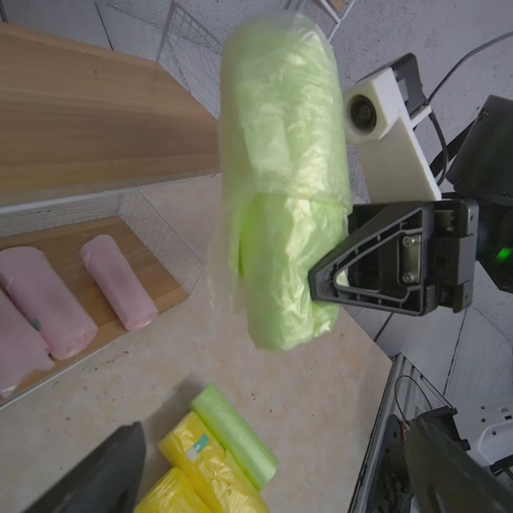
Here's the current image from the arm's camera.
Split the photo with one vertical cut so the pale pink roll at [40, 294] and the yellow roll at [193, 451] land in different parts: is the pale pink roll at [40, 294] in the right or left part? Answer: left
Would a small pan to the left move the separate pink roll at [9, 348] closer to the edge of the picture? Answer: no
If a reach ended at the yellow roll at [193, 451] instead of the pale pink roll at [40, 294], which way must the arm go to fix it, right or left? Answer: left
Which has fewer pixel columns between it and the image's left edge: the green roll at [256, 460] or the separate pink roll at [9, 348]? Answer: the separate pink roll
